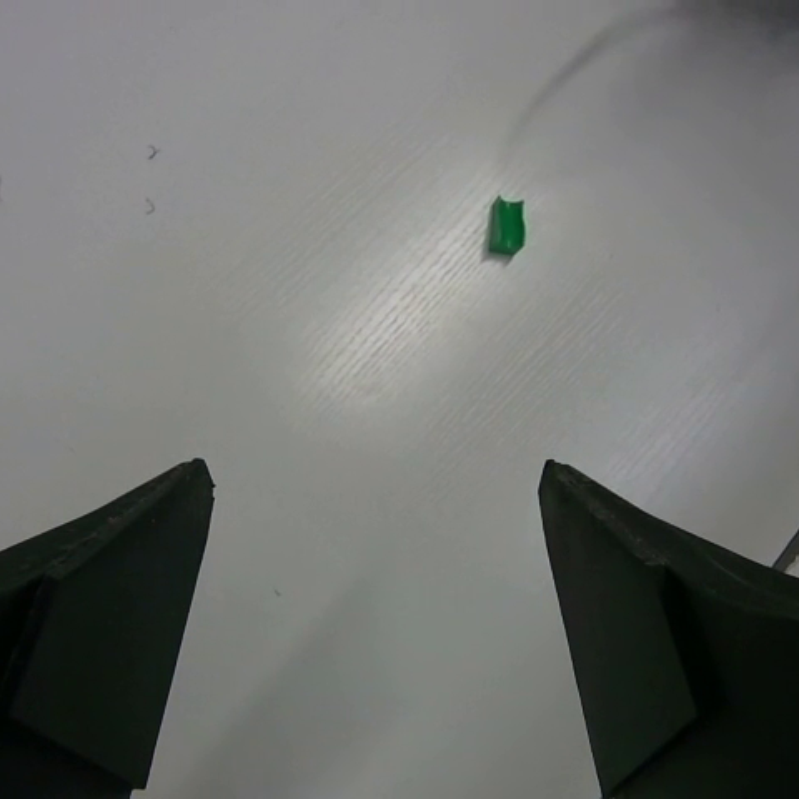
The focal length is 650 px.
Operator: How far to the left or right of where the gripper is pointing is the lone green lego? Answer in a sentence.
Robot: For the fingers to line up with the lone green lego, the hand should shift 6.9 centimetres right.
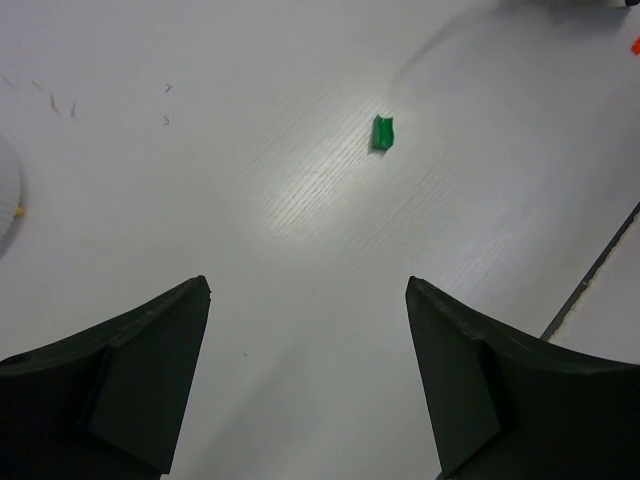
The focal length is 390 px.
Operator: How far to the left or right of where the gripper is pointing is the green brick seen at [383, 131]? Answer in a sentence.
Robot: For the fingers to line up with the green brick seen at [383, 131], the hand should shift 6.6 centimetres right.
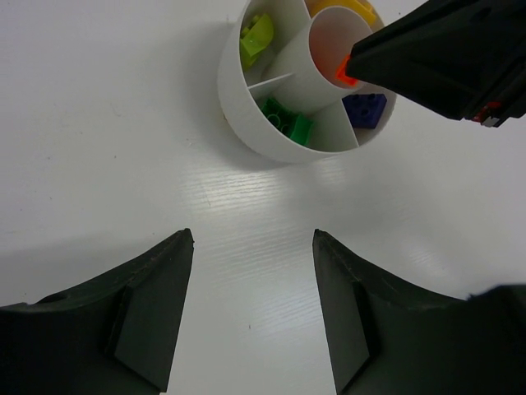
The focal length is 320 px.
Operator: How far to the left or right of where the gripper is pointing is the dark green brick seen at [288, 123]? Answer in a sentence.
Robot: For the fingers to line up with the dark green brick seen at [288, 123], the hand should shift 2.8 centimetres right.
